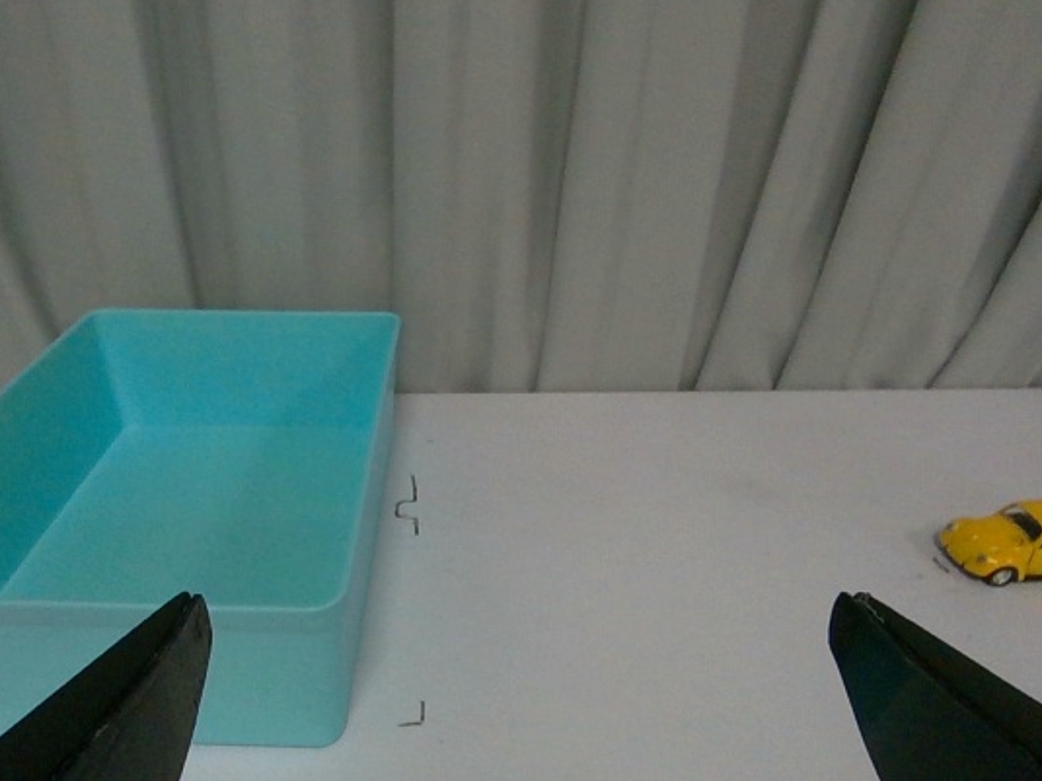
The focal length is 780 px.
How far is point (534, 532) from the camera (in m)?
0.523
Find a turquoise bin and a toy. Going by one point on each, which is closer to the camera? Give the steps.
Turquoise bin: pixel (174, 452), depth ≈ 59.6 cm
Toy: pixel (1009, 546), depth ≈ 46.5 cm
Compare the depths: 46.5 < 59.6
Closer: toy
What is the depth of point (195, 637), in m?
0.097
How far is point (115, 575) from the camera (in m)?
0.477
